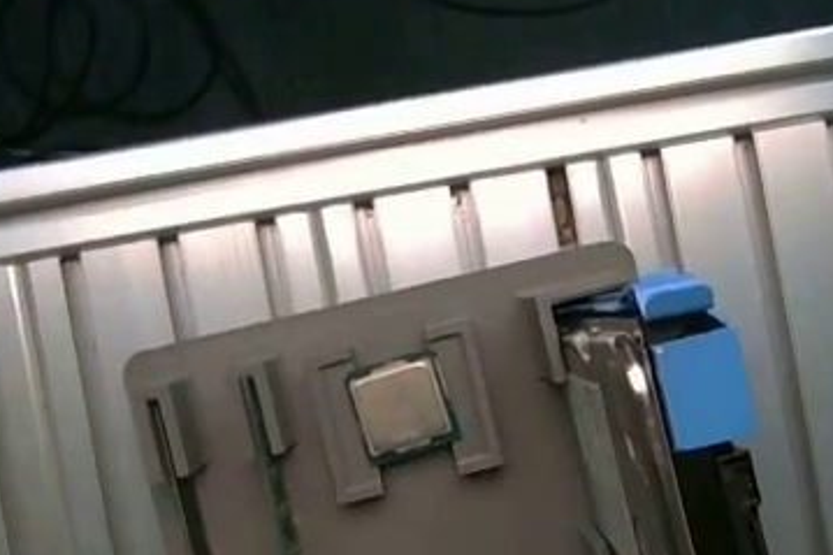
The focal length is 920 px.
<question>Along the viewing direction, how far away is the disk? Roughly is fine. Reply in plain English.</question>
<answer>That's 8 inches.</answer>
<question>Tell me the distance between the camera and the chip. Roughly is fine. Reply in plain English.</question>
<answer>14 inches or so.</answer>
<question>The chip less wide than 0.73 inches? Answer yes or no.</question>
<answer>no</answer>
